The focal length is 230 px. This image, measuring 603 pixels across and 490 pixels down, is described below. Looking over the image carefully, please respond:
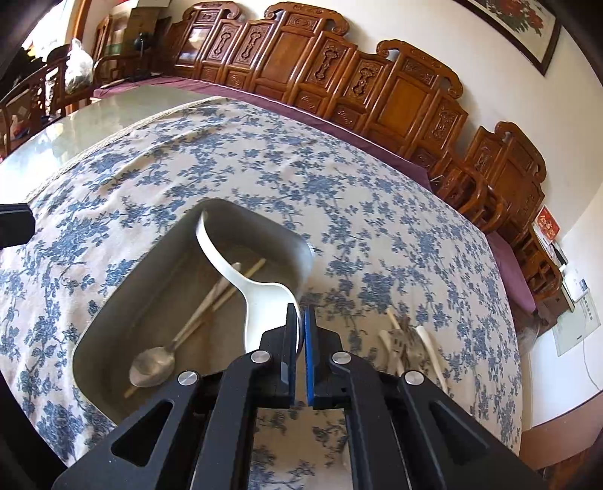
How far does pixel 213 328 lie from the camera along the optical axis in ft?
0.622

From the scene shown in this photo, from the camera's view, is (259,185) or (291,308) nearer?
(291,308)

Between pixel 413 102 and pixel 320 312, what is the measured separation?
1263mm

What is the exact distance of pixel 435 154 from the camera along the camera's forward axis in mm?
1040

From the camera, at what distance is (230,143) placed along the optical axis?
0.397 meters

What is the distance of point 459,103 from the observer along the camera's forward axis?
0.865 metres

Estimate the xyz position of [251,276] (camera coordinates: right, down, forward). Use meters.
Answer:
(-0.049, 0.022, 0.234)

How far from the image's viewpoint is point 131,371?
0.118m

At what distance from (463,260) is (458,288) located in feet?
0.378

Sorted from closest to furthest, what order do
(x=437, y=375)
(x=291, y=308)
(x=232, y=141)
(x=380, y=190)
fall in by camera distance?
1. (x=291, y=308)
2. (x=437, y=375)
3. (x=232, y=141)
4. (x=380, y=190)

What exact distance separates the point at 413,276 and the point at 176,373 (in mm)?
333

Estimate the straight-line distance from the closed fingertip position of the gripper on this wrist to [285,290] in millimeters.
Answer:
21

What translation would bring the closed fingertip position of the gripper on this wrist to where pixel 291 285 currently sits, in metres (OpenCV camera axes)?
(-0.010, -0.005, 0.112)

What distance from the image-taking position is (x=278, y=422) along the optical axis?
0.509 feet

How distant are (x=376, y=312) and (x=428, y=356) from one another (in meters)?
0.095

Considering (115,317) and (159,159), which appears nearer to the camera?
(115,317)

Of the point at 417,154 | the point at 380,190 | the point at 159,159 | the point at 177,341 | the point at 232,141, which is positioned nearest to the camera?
the point at 177,341

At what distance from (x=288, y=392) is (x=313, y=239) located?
0.813 ft

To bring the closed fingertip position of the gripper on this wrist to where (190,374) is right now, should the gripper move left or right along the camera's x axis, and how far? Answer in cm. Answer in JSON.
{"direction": "left", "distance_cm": 3.8}

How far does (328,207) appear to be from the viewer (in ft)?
1.150

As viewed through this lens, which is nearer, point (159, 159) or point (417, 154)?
point (159, 159)

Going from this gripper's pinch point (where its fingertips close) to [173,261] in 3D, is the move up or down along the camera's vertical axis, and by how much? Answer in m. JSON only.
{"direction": "up", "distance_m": 0.030}

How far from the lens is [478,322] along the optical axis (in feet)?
1.038

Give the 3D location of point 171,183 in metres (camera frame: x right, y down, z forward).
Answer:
(-0.183, -0.101, 0.284)

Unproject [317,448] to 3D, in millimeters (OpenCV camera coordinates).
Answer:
(15, 166, 147)

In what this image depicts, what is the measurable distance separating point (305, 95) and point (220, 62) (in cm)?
63.2

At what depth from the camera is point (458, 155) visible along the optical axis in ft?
3.346
